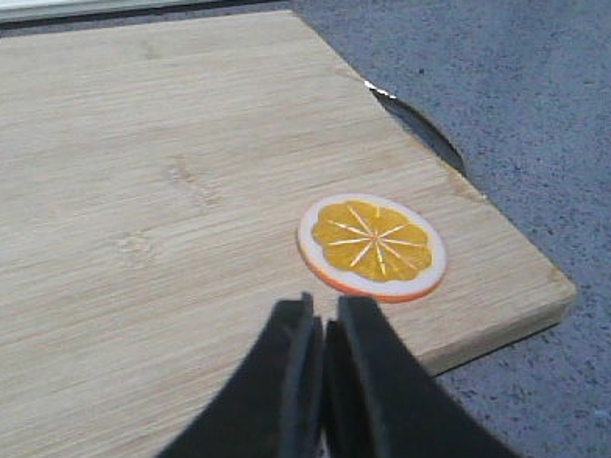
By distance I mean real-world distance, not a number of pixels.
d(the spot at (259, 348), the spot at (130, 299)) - 0.167 metres.
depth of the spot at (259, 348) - 0.105 metres.
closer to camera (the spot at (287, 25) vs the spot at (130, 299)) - The spot at (130, 299).
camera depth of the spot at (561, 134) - 0.414 metres.
